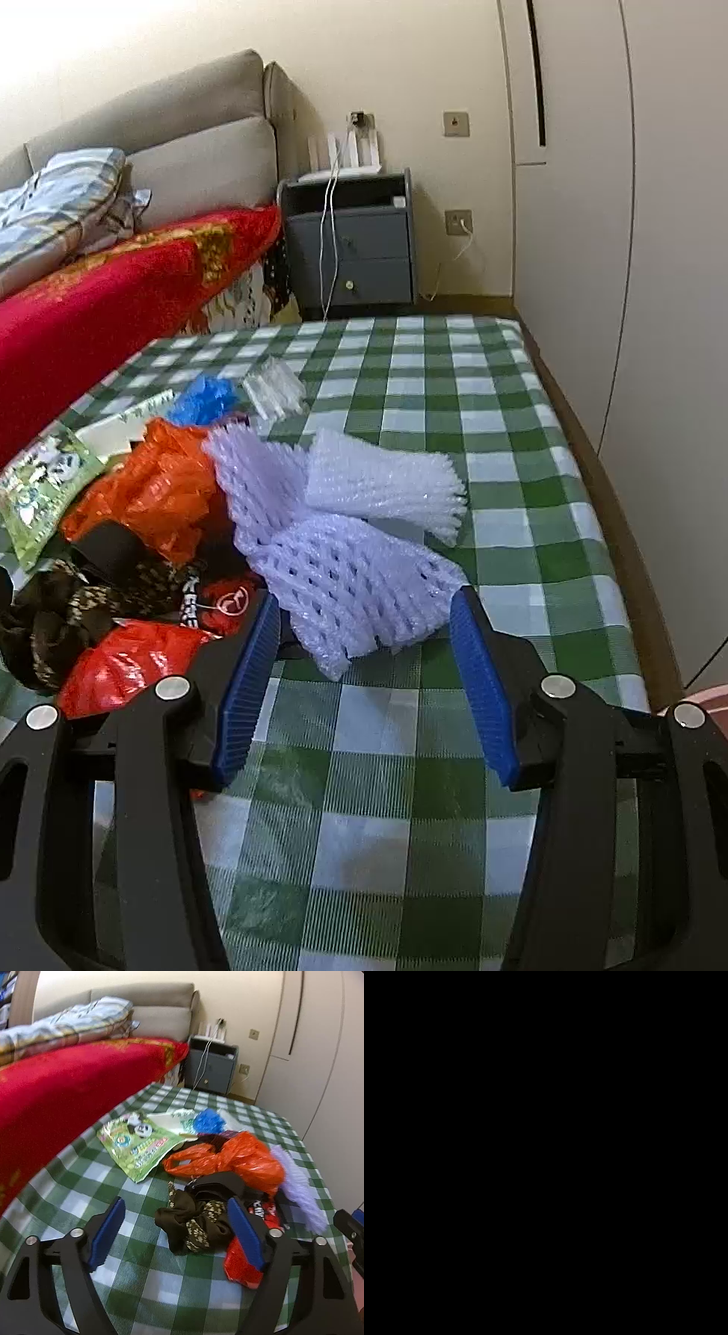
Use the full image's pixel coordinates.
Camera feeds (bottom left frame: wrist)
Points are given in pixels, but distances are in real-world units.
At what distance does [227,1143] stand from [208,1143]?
33 millimetres

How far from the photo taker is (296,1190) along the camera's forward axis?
0.172m

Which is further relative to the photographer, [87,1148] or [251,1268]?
[87,1148]

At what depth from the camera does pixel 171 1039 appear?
0.962 meters

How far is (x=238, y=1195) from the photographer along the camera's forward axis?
164 millimetres

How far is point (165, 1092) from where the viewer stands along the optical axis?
49.7cm

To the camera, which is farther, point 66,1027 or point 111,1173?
point 66,1027

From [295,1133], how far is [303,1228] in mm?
332

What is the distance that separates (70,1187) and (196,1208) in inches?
6.23

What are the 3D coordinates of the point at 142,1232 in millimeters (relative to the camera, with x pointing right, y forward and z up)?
(-40, 163, -82)

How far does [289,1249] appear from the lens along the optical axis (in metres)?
0.058

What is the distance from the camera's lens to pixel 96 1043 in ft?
1.744

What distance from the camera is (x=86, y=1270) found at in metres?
0.049

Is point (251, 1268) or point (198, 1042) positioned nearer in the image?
point (251, 1268)

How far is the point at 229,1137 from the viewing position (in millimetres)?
252

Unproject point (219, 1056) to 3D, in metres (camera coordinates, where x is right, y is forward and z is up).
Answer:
(0.258, 1.001, 0.642)
